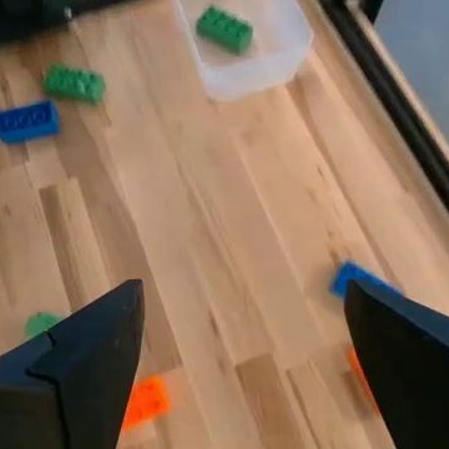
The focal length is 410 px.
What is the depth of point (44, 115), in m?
0.454
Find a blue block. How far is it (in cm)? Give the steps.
Location: (30, 122)
Endpoints: (23, 108), (30, 138)
Span in the image = √((30 − 23)² + (138 − 108)²) = 31 px
Actual span ≈ 3.5 cm
Distance = focal length × actual span ÷ span in the image = 410 × 3.5 ÷ 31 = 46.3 cm
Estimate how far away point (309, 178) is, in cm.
45.4
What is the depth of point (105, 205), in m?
0.443
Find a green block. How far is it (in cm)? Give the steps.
Location: (69, 82)
Endpoints: (44, 77), (104, 89)
Span in the image = √((104 − 44)² + (89 − 77)²) = 61 px
Actual span ≈ 7.2 cm
Distance = focal length × actual span ÷ span in the image = 410 × 7.2 ÷ 61 = 48.4 cm
